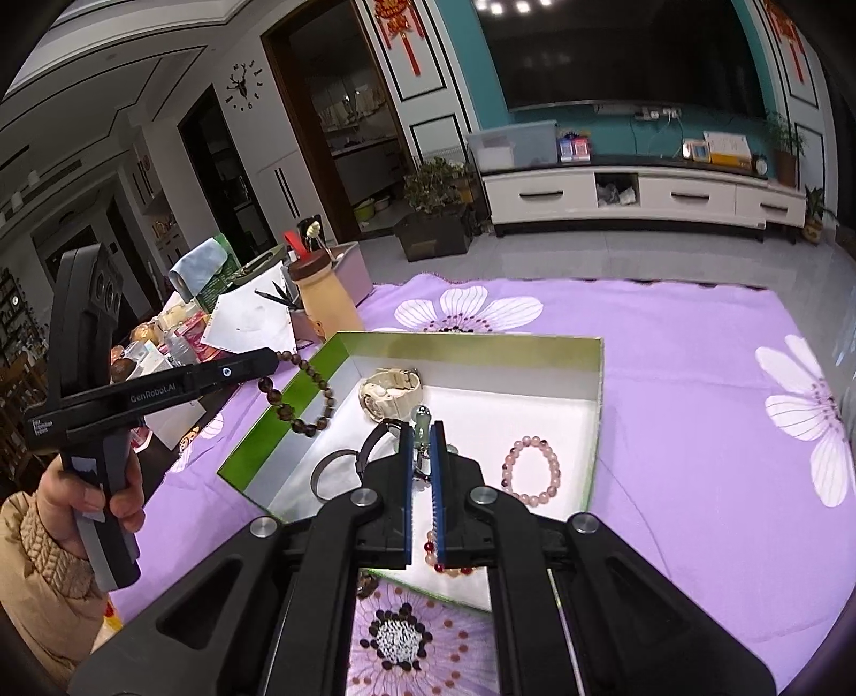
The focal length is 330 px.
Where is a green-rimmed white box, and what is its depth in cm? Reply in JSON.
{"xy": [471, 348], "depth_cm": 29.4}
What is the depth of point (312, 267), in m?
0.405
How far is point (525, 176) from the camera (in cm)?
148.4
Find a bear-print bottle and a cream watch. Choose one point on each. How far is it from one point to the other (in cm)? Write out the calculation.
Bear-print bottle: at (327, 295), depth ≈ 43.1 cm
Cream watch: at (388, 396), depth ≈ 30.7 cm
Difference across the image ≈ 15.3 cm
Depth difference = 43.1 - 30.7 = 12.4 cm
Distance = √(difference across the image² + depth difference²) = √(15.3² + 12.4²) = 19.7 cm
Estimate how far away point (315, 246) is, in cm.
47.1
